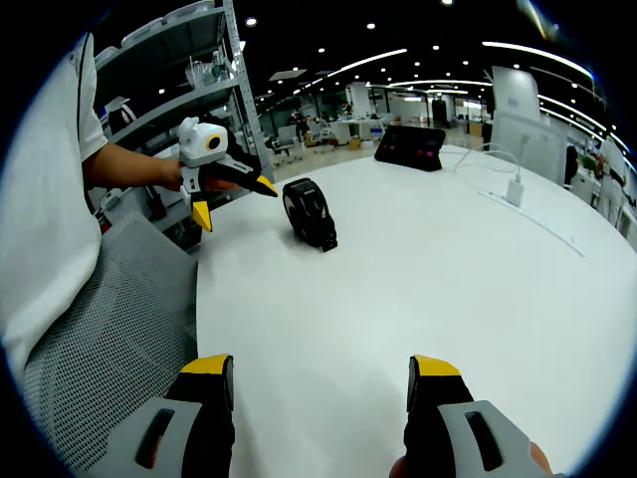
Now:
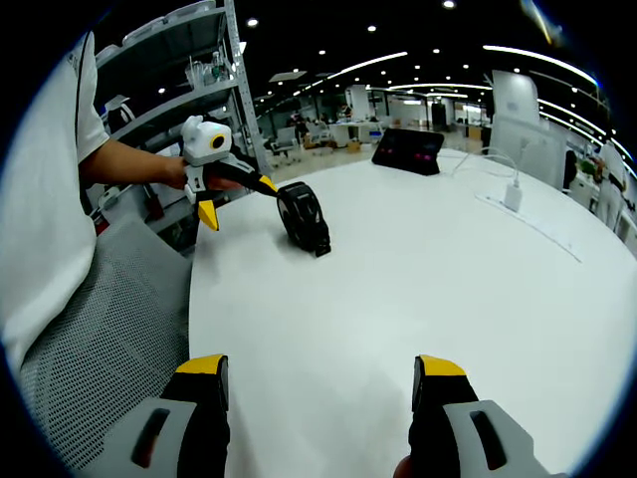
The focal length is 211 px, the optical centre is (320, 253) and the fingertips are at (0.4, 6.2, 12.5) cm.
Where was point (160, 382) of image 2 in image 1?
[168, 380]
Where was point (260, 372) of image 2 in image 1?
[266, 370]
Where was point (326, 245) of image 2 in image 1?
[332, 240]
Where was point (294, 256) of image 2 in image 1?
[300, 251]
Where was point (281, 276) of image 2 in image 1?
[286, 273]
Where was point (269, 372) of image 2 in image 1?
[275, 370]
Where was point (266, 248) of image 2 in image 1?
[271, 245]
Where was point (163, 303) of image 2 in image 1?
[170, 300]
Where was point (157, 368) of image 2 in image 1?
[165, 366]
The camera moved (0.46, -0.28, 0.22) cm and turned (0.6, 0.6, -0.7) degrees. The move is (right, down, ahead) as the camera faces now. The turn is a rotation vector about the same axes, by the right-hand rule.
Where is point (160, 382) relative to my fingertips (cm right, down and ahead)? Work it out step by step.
Same point in image 1: (168, 380)
Lens distortion: too large to triangulate
Estimated depth ≈ 14.0 cm
Right of the camera ≈ -16.6 cm
Down from the camera ≈ 13.4 cm
Offset = (right, down, depth) − fingertips = (-16.6, 13.4, 14.0) − (0.4, 6.2, 12.5) = (-17.0, 7.2, 1.5) cm
Between the fingers? no
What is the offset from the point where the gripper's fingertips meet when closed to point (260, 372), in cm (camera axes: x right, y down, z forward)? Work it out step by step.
Same point in image 1: (266, 370)
Lens distortion: too large to triangulate
Estimated depth ≈ 16.0 cm
Right of the camera ≈ -5.3 cm
Down from the camera ≈ 10.5 cm
Offset = (right, down, depth) − fingertips = (-5.3, 10.5, 16.0) − (0.4, 6.2, 12.5) = (-5.7, 4.3, 3.5) cm
Between the fingers? no
